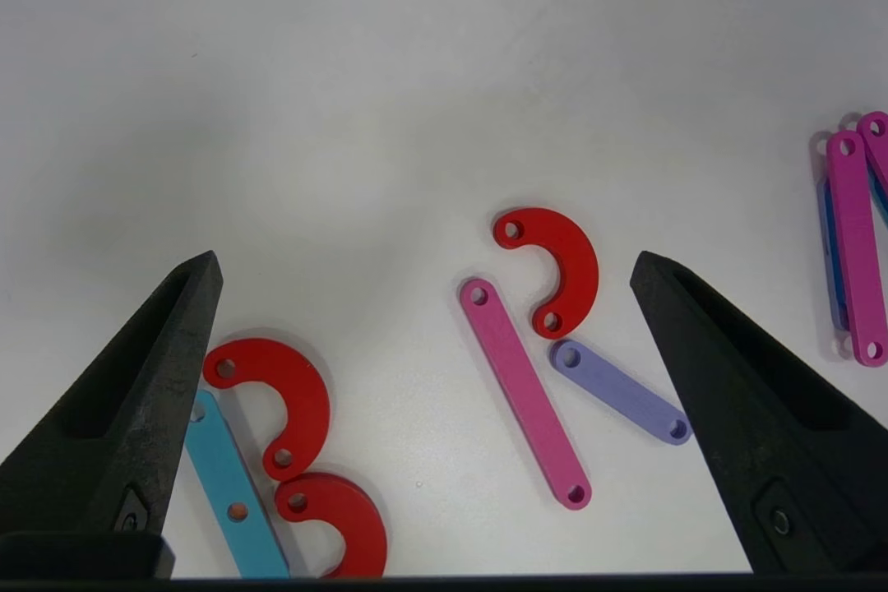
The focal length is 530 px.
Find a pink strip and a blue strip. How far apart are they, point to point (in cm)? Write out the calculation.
Pink strip: at (480, 301), depth: about 27.1 cm
Blue strip: at (210, 441), depth: about 24.3 cm
Gap across the image: about 14.4 cm
Depth gap = 27.1 - 24.3 = 2.8 cm
Distance = sqrt(gap across the image^2 + depth gap^2) = sqrt(14.4^2 + 2.8^2) = 14.7 cm
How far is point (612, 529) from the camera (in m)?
0.279
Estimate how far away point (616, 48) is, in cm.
28.3
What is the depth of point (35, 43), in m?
0.248
